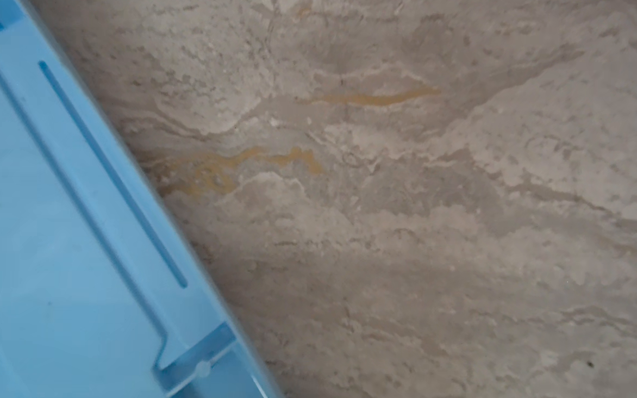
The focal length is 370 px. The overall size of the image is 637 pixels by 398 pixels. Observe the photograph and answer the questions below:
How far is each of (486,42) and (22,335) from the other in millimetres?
155

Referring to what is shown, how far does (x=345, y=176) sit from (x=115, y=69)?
7.6 centimetres

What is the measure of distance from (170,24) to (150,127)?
0.099ft

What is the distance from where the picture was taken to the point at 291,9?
0.11m

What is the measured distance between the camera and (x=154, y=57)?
0.365 feet

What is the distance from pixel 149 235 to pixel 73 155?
3.0cm

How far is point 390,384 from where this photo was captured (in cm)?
10.3

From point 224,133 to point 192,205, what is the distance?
2.2 cm

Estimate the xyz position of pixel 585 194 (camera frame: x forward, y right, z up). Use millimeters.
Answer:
(110, 79, 1)

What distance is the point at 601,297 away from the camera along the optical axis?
107 millimetres

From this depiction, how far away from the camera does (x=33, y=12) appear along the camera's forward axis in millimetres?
105

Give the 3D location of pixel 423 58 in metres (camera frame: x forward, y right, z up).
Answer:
(0.114, 0.031, 0.039)

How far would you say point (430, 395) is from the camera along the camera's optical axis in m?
0.10

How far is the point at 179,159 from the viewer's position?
10.8 cm

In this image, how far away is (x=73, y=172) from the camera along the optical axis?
3.92 inches

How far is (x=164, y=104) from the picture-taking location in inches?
4.32

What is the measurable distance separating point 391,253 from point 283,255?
1.25 inches

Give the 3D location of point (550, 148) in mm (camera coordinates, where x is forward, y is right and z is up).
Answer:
(112, 69, 14)
